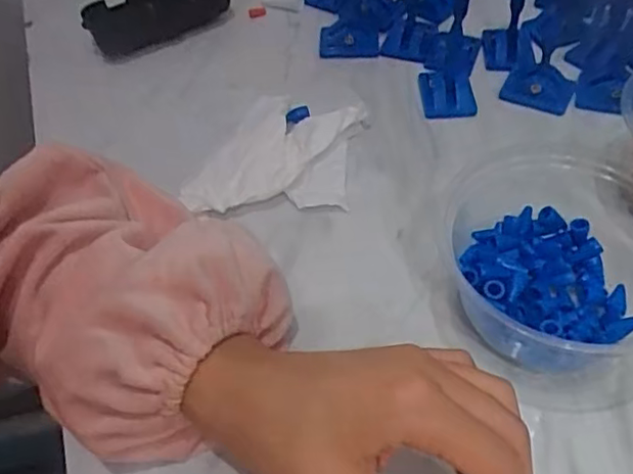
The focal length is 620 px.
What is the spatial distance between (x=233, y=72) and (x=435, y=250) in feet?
0.70

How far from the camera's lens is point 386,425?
0.22m

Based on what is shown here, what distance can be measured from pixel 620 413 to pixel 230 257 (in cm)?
19.2

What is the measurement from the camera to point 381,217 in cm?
36.3

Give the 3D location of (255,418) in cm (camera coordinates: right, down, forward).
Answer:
(-2.3, 6.7, 22.8)

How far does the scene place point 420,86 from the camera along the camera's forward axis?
433 mm

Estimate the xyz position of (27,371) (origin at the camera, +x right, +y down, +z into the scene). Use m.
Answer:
(-0.133, 0.062, 0.284)

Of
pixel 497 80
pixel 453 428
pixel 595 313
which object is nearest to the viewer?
pixel 453 428

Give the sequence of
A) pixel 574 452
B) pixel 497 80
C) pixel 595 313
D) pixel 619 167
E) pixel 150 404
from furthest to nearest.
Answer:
pixel 497 80, pixel 619 167, pixel 595 313, pixel 574 452, pixel 150 404

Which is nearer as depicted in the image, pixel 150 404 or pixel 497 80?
pixel 150 404

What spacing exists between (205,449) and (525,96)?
0.979 ft

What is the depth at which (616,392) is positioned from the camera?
29.0 cm

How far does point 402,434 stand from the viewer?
0.22 meters

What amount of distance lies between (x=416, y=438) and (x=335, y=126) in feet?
0.73

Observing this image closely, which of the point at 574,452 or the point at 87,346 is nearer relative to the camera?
the point at 87,346

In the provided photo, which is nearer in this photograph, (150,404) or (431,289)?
(150,404)

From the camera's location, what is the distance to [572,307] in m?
0.30

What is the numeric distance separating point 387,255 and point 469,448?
14.1cm

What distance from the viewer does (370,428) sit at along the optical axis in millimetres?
218

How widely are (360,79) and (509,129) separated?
0.373ft

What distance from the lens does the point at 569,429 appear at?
0.920 ft

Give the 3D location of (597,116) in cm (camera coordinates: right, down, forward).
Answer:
(18.0, -7.7, 39.6)

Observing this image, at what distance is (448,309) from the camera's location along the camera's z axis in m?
0.32
